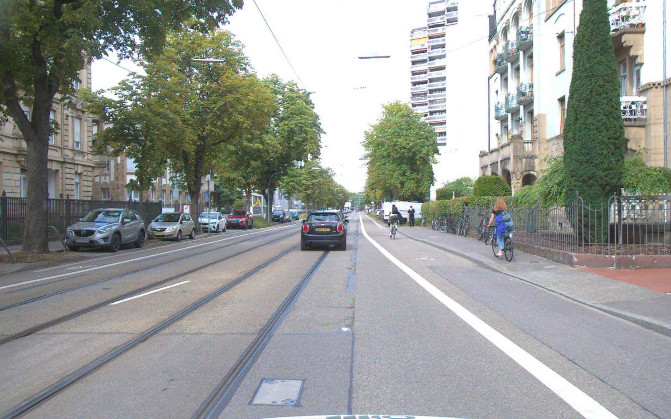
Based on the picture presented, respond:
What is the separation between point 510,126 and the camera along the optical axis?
133 ft

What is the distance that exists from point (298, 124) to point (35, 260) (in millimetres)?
44659

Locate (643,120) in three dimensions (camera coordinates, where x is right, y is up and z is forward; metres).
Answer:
(11.69, 3.14, 21.77)

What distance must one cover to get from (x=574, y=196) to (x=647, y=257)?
2.63 m

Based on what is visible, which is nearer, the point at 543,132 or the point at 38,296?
the point at 38,296

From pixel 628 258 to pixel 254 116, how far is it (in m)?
25.1

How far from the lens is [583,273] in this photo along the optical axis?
41.9 ft

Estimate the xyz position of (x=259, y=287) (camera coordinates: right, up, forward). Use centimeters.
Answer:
(-158, -151, 1094)

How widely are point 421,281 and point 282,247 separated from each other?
11091mm

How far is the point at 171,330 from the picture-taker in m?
7.16

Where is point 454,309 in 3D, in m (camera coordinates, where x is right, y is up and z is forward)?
(1.77, -1.53, 8.80)

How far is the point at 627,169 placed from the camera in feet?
53.5

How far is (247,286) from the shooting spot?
11.2 metres

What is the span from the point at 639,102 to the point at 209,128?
73.9 feet

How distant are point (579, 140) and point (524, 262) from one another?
3450 millimetres

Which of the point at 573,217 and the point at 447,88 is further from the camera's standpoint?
the point at 447,88

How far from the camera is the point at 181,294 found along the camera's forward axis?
33.2 ft

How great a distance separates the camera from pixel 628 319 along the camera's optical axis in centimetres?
817

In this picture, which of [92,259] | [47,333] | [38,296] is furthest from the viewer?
[92,259]

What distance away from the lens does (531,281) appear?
1225cm

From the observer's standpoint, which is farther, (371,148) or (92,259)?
(371,148)

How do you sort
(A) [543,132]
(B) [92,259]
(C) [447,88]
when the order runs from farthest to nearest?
(C) [447,88], (A) [543,132], (B) [92,259]

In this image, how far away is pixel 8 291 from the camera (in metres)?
10.9
